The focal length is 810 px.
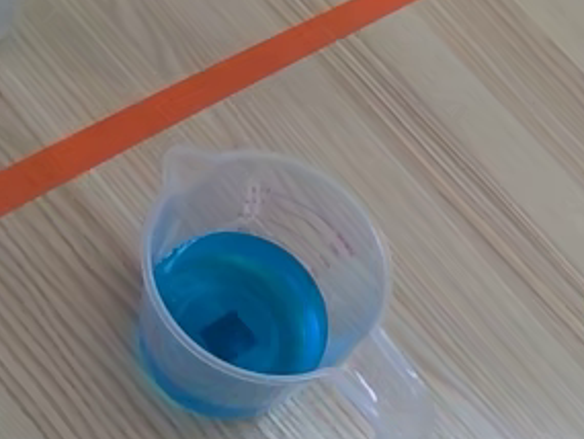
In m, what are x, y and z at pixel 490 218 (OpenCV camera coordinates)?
(0.114, 0.000, 0.453)

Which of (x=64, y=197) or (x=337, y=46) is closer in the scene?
(x=64, y=197)

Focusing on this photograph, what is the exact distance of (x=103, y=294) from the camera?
36.4 cm

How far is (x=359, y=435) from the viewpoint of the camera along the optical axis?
367mm

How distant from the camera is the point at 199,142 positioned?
1.372 feet

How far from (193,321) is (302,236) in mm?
60

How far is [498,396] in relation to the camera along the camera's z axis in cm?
39.8

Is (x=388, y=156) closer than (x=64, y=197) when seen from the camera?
No

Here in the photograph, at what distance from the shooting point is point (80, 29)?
1.413 ft

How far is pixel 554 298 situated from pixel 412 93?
146 mm

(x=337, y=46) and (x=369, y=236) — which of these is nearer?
(x=369, y=236)

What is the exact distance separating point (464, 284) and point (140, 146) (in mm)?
182

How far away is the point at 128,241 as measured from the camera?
380mm

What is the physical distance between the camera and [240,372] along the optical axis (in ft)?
0.896

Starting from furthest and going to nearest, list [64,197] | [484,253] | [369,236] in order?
[484,253]
[64,197]
[369,236]

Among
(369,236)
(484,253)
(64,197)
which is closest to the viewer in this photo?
(369,236)

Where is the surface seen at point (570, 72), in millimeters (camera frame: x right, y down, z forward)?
(188, -99, 533)

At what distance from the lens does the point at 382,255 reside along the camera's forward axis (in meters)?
0.311

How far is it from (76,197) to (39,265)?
3.9 centimetres

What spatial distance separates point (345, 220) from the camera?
1.069 feet

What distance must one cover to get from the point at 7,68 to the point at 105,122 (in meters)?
0.053

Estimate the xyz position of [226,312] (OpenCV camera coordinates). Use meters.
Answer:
(-0.028, 0.041, 0.355)

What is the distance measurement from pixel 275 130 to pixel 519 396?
0.190 m
